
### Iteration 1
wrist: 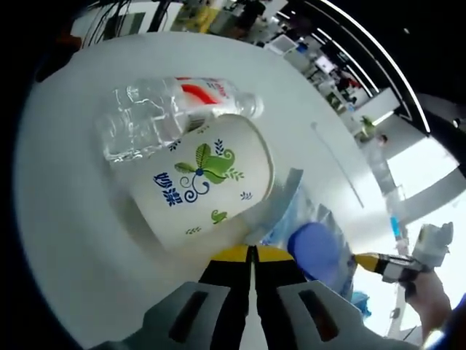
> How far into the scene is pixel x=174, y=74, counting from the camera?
Depth: 7 inches.

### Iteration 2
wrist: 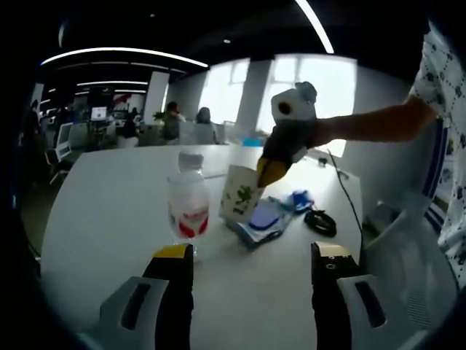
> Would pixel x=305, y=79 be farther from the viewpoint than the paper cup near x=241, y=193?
Yes.

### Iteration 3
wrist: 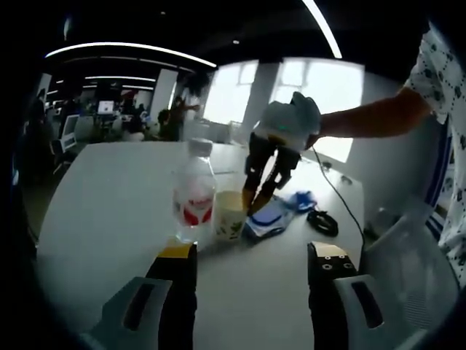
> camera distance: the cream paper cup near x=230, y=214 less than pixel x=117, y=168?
Yes.
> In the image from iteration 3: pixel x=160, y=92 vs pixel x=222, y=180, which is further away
Pixel x=160, y=92 sits farther back.
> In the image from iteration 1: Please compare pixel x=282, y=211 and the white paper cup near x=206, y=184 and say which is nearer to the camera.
It looks like the white paper cup near x=206, y=184 is nearer.
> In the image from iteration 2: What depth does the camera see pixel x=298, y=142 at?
Around 9 inches.
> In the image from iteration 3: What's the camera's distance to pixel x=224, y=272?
About 8 inches.
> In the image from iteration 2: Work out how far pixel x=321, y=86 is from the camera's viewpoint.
About 82 inches.
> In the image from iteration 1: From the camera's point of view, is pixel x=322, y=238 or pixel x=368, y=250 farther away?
My answer is pixel x=368, y=250.
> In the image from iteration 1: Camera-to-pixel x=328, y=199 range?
Around 10 inches.
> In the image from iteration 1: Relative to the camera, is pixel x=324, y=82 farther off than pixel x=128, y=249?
Yes.
